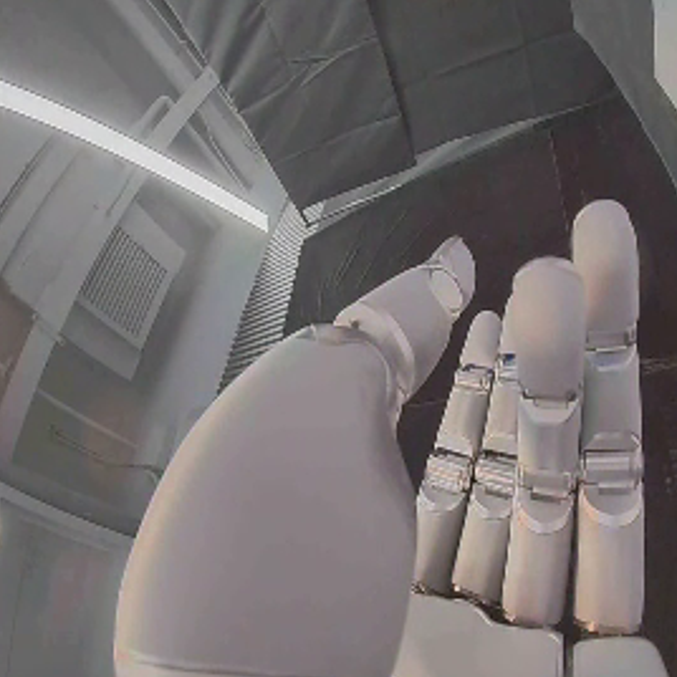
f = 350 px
depth of pixel 193,109
Use a full sentence. Relative to the camera, pixel 193,109 sits at a depth of 1.95 metres.
For this image, determine the depth of pixel 554,69. Tell me briefly. Judging by eye, pixel 554,69 is 0.84 metres from the camera.
Depth reading at pixel 102,514? Tell me briefly. Measured from the camera, pixel 102,514 is 1.26 metres away.
How far is pixel 362,243 from me, looking through this camera? Tell me briefly. Pixel 362,243 lies at roughly 1.20 metres from the camera.
